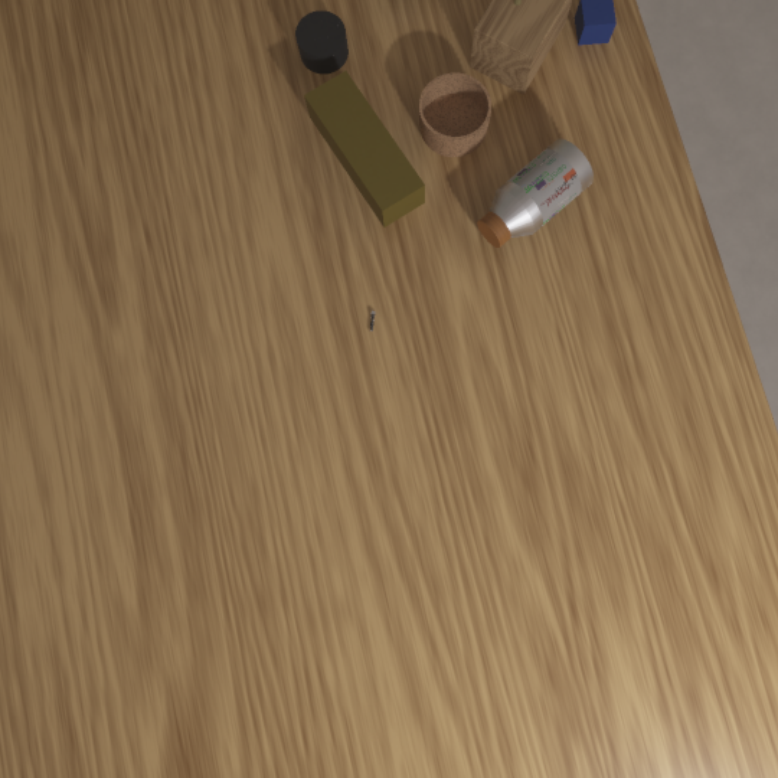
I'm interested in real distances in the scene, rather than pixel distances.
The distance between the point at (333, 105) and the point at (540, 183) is 0.20 m.
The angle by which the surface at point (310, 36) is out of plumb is 90 degrees.
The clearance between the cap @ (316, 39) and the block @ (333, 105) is 0.03 m.
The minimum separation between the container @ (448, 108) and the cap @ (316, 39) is 0.09 m.
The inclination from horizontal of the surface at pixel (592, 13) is 0 degrees.
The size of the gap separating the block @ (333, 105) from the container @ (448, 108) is 0.03 m.
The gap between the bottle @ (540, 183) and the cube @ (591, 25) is 0.12 m.
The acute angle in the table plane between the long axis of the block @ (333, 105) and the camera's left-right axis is 57 degrees.
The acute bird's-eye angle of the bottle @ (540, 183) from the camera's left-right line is 41 degrees.
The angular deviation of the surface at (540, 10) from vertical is 90 degrees.
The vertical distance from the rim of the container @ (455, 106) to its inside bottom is 0.03 m.
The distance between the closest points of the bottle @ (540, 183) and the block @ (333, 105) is 0.05 m.
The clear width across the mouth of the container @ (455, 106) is 0.06 m.
